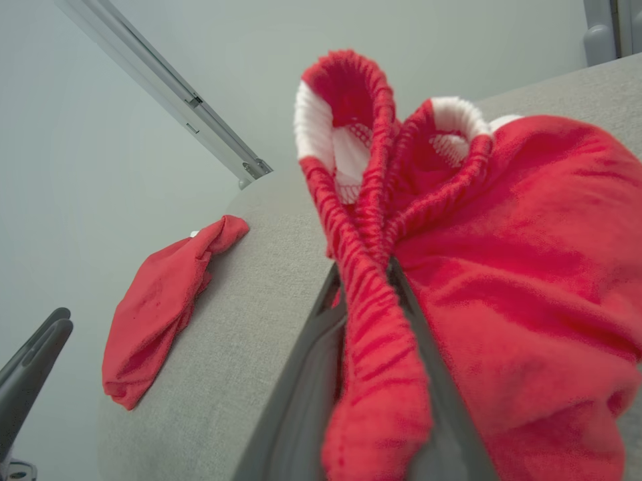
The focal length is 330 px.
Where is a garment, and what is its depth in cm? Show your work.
Location: (170, 279)
Edge pixels: (104, 391), (208, 226)
Span in pixels = √((208 − 104)² + (391 − 226)²) = 195 px
Physical span ≈ 21.8 cm
Depth = focal length × physical span ÷ span in pixels = 330 × 21.8 ÷ 195 = 36.9 cm
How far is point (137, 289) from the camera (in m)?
0.414
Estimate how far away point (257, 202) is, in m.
0.533
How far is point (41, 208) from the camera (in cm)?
68.6
